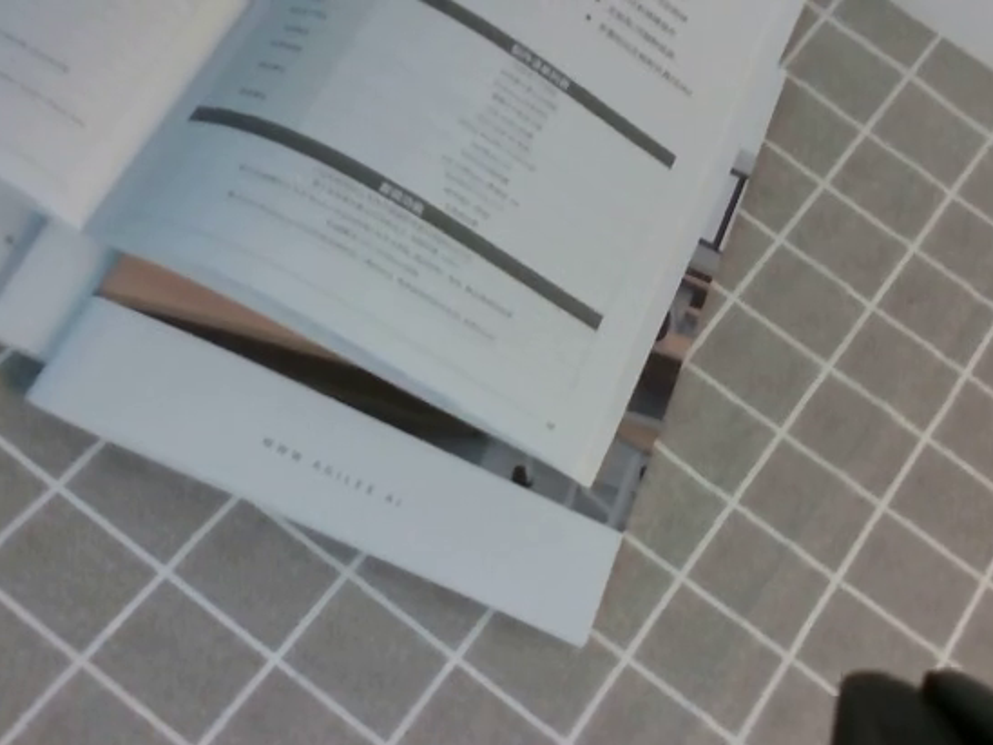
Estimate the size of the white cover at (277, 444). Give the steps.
True size ≈ 21.1 cm
Endpoints: (63, 350), (604, 587)
Apparent size = sqrt((604 - 63)^2 + (587 - 350)^2) = 591 px
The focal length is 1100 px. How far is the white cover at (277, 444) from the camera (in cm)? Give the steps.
Depth = focal length * true size / apparent size = 1100 * 21.1 / 591 = 39.3 cm
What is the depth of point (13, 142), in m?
0.405
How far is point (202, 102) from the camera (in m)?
0.428
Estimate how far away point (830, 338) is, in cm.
47.1
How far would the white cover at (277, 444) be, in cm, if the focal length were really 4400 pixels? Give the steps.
Depth = focal length * true size / apparent size = 4400 * 21.1 / 591 = 157.1 cm
